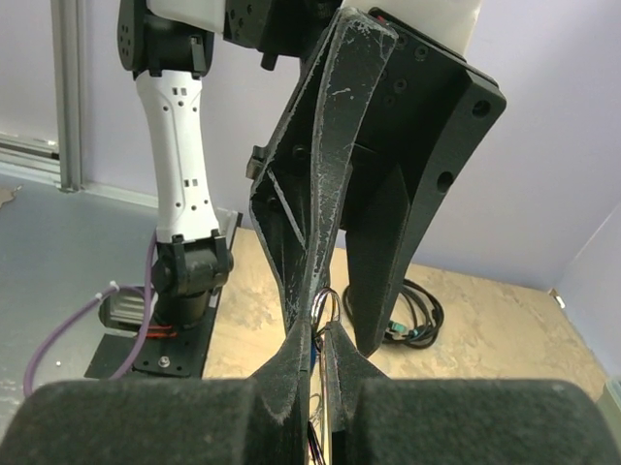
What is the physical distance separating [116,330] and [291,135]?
0.47 meters

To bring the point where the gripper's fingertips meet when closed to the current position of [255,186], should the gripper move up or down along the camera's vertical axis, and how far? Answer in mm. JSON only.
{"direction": "up", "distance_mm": 60}

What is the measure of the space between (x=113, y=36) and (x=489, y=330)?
0.81m

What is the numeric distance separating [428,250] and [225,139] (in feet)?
1.55

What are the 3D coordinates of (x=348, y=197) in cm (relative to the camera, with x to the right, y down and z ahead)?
(1.9, -1.8, 21.0)

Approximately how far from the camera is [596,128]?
2.462 ft

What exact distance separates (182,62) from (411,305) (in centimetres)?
53.7

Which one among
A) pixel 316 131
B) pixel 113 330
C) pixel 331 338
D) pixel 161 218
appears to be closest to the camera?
pixel 331 338

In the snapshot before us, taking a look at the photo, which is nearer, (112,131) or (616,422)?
(616,422)

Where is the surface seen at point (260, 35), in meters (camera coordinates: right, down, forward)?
(-0.030, -0.120, 0.257)

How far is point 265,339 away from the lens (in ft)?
2.03

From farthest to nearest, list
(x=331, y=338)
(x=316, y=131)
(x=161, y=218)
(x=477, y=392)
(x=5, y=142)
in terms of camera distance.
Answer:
1. (x=5, y=142)
2. (x=161, y=218)
3. (x=316, y=131)
4. (x=331, y=338)
5. (x=477, y=392)

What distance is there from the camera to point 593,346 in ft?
2.67

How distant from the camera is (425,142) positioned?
17.7 centimetres

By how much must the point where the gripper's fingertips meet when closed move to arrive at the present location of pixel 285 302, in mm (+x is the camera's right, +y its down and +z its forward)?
(-12, -10, 21)

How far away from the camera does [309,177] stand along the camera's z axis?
190 millimetres

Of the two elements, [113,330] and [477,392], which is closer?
[477,392]

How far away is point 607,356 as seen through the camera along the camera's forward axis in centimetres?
77.9

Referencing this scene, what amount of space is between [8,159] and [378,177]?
0.85m

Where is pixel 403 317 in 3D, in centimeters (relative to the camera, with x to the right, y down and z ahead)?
(16.2, 14.8, 72.8)

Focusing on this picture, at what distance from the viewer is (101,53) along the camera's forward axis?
676 millimetres

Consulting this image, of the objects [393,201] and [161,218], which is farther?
[161,218]

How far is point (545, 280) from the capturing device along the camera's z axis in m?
0.95

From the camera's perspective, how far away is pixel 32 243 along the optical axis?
63.9 centimetres

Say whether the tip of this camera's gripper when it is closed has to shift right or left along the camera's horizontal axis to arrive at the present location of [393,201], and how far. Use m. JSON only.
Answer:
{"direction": "right", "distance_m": 0.034}

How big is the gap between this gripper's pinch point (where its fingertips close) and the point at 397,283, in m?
0.04

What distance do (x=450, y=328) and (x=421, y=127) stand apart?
0.63 meters
